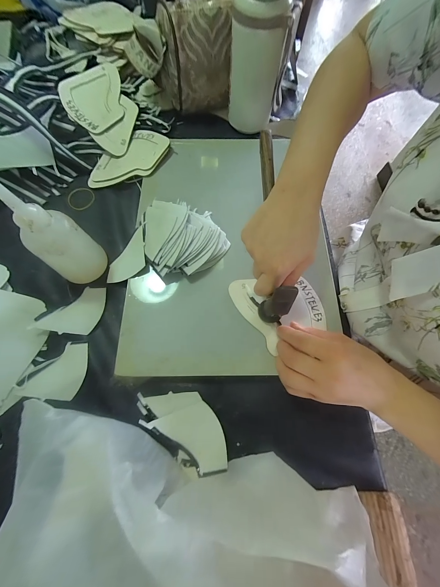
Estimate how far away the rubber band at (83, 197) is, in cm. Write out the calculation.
Opposite edges: (67, 199), (95, 199)
Physical size ~ 4.7 cm
Size in pixels = 95 - 67 = 28 px
Focal length ~ 220 px
Distance = focal length * physical size / size in pixels = 220 * 4.7 / 28 = 36.9 cm
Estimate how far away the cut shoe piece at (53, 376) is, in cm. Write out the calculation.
Opposite edges: (25, 396), (86, 343)
Physical size ~ 10.4 cm
Size in pixels = sqrt((86 - 25)**2 + (396 - 343)**2) = 81 px
Distance = focal length * physical size / size in pixels = 220 * 10.4 / 81 = 28.2 cm
